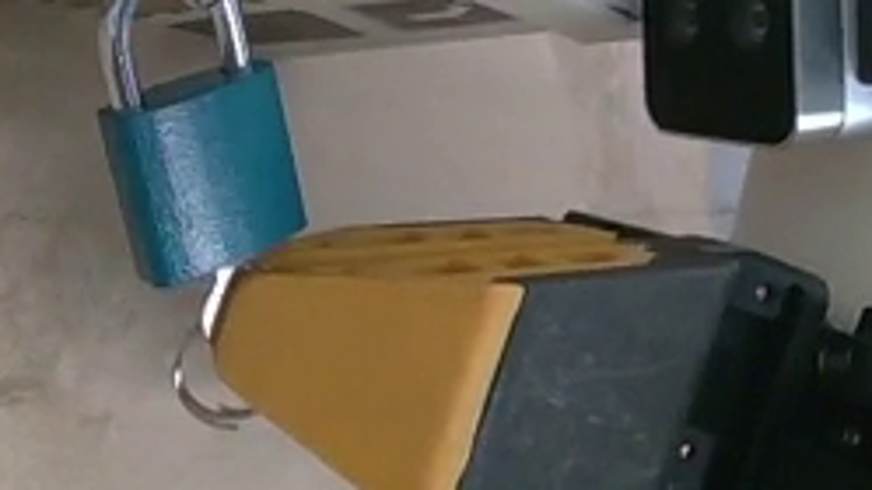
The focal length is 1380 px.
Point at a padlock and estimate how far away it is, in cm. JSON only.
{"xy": [197, 148], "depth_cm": 17.1}
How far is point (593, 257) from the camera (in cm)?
19.0
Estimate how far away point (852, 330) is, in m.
0.211
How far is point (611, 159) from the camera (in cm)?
52.3
